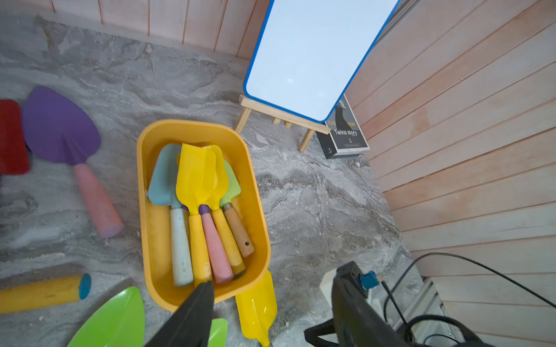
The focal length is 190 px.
Q: How far do the fingertips need to slide left or right to match up with the yellow shovel @ 257,308?
[A] 0.9 inches right
[B] 0.9 inches left
A: B
Q: Compute the lateral displacement of the purple shovel @ 62,138 from the center of the fingertips.
[A] 11.1 inches left
[B] 11.1 inches right
A: A
Q: Need the left-right offset of the wooden handle @ 246,246 wrt the fingertips.
[A] 1.7 inches left
[B] 1.7 inches right
A: A
